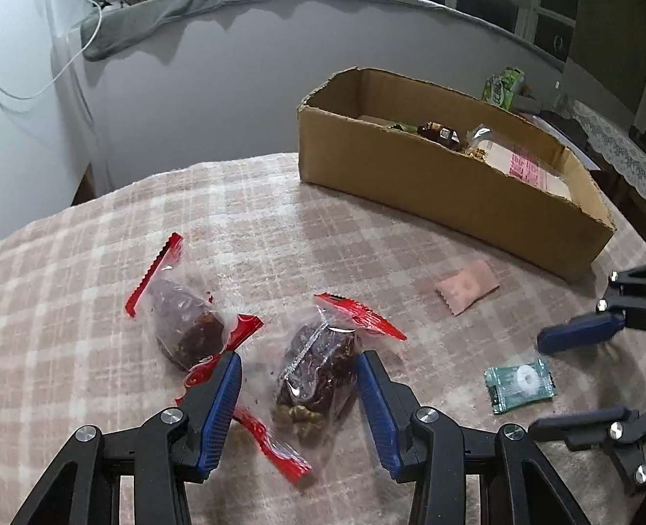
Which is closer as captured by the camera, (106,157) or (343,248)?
(343,248)

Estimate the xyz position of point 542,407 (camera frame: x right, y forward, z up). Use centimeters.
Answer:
(12.7, 12.3, -7.9)

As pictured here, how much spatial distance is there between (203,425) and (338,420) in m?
0.069

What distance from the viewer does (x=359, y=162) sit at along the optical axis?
0.198 m

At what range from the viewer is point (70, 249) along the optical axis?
0.174 metres

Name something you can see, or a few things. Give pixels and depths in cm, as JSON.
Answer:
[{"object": "cardboard box", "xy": [442, 189], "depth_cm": 18.7}, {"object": "date packet", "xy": [317, 378], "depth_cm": 10.2}]

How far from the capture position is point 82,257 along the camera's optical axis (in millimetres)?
170

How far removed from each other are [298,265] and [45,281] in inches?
7.55

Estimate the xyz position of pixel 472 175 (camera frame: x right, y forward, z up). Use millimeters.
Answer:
(94, 168, 55)

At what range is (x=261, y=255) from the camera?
0.181 m

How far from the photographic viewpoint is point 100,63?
0.373 meters

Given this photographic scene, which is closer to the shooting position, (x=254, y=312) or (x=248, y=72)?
(x=254, y=312)

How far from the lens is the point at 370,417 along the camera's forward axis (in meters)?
0.095

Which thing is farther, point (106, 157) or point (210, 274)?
point (106, 157)

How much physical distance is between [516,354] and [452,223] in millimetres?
102

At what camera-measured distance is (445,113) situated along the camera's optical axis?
287mm

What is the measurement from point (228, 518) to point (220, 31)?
687mm

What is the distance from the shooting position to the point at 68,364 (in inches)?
4.69
